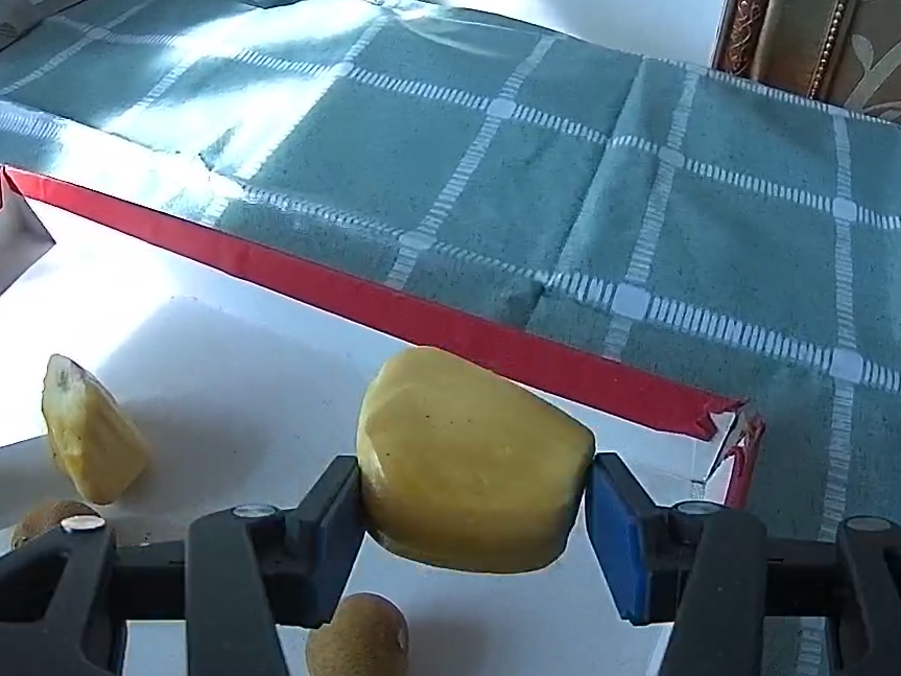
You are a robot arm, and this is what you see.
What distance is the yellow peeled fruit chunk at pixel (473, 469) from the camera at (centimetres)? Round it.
Around 13 cm
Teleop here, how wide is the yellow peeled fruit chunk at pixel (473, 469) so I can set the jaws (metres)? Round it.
Around 0.04 m
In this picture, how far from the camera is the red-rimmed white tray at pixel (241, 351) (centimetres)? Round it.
Around 27 cm
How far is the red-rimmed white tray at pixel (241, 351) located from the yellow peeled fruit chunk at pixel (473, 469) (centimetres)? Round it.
Around 16 cm
